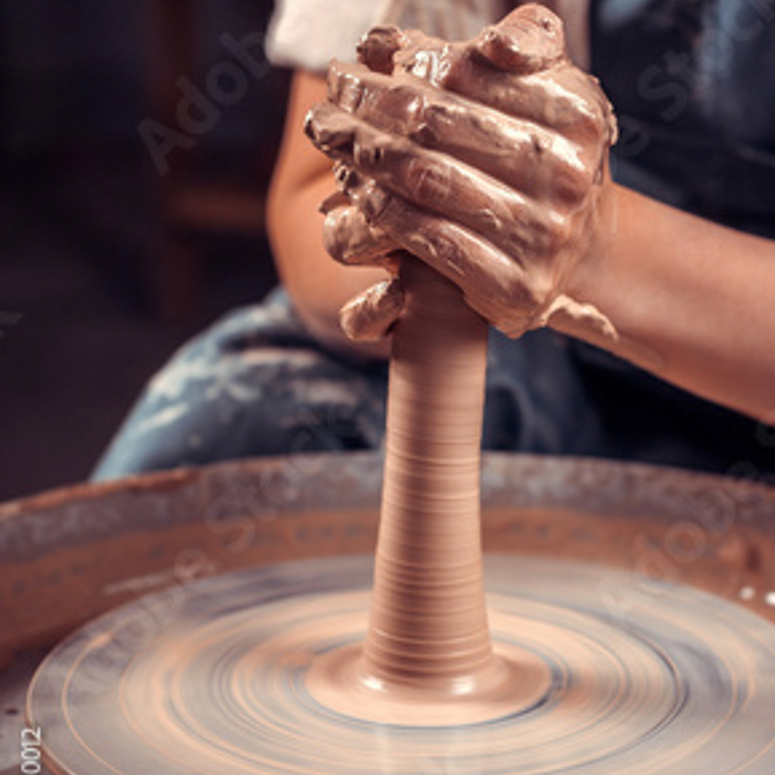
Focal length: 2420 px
The clay cylinder at pixel (430,497) sits 885 millimetres from the camera.
